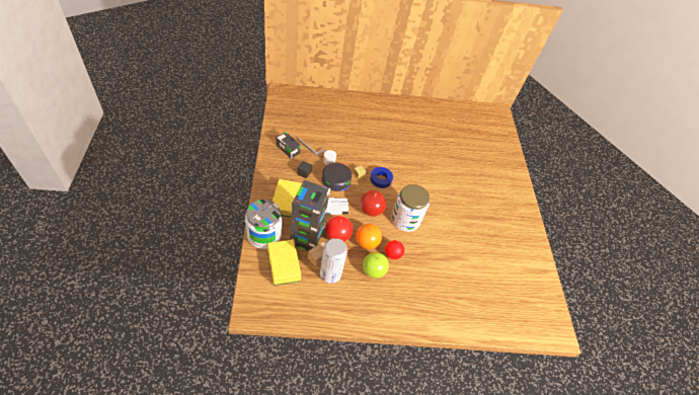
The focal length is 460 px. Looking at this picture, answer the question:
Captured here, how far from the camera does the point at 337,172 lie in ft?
4.324

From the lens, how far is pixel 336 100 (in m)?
1.550

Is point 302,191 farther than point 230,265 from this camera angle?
No

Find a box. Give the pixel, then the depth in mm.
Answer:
(309, 215), 1066 mm

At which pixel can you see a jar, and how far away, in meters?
(263, 223), 1.102 meters

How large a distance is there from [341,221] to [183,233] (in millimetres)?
1307

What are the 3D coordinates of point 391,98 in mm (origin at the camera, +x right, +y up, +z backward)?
(141, 335, -1590)

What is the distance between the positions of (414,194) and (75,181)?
6.344 ft

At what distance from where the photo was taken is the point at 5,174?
90.00 inches

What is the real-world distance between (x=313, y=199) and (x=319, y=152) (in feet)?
1.179

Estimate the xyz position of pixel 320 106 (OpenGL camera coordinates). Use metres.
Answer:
(-0.096, 0.298, -1.523)

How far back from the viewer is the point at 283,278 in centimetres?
110.1

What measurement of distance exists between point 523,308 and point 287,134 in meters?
0.798

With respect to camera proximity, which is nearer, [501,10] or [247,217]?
[247,217]

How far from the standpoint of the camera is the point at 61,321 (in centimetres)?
189.0

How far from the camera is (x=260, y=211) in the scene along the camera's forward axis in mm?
1121

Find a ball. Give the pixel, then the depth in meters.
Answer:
[394,249], 1.175 meters

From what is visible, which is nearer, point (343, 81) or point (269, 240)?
point (269, 240)

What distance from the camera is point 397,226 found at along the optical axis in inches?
49.68

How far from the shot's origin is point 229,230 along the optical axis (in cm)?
226.3
